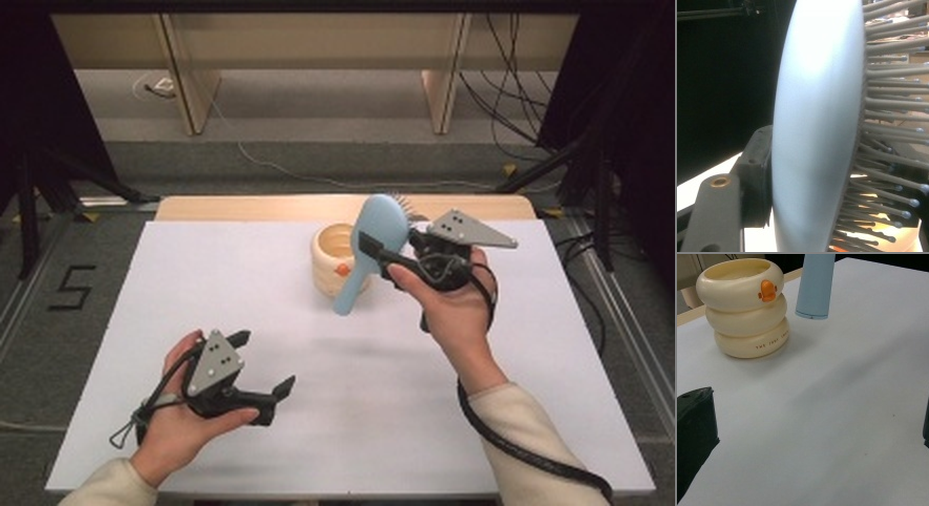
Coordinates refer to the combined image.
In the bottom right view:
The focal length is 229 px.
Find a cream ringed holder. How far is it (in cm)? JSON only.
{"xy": [743, 306], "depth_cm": 24.9}
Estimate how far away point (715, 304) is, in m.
0.252
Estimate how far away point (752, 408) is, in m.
0.242
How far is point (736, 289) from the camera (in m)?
0.239
